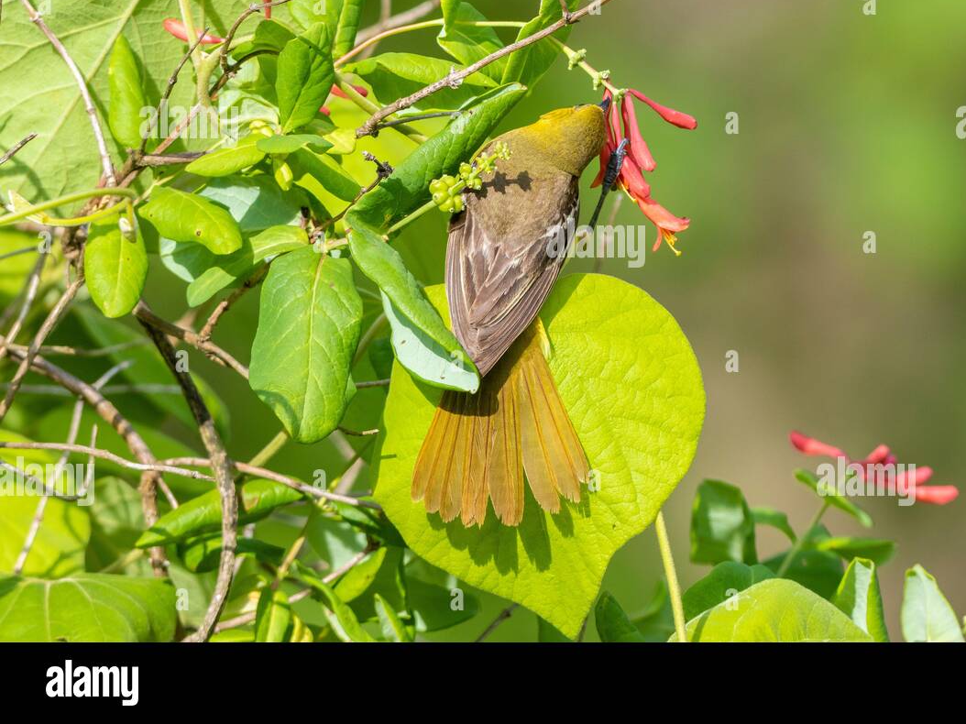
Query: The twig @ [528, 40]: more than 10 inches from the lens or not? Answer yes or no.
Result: yes
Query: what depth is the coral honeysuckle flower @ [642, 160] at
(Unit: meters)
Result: From where the picture was taken, the coral honeysuckle flower @ [642, 160] is about 0.695 meters away.
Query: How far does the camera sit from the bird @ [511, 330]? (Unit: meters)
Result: From the lens, the bird @ [511, 330] is about 0.668 meters away.
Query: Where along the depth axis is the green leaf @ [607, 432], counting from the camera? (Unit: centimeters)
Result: In camera coordinates, the green leaf @ [607, 432] has a depth of 65.8 centimeters.
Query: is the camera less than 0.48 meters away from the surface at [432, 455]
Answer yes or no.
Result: no
